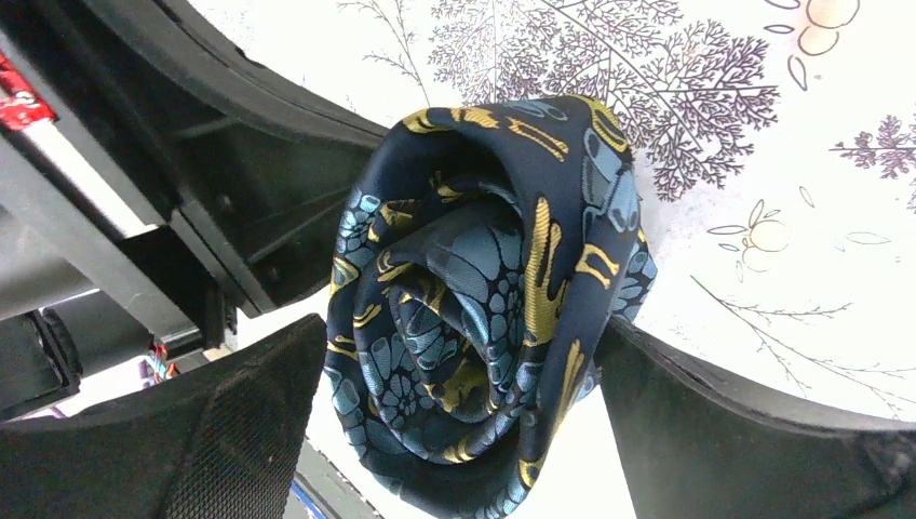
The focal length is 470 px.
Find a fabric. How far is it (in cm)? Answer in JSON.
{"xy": [490, 258], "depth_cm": 11.0}
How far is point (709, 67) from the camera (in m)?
0.132
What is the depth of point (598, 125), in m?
0.126
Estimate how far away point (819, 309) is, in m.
0.135
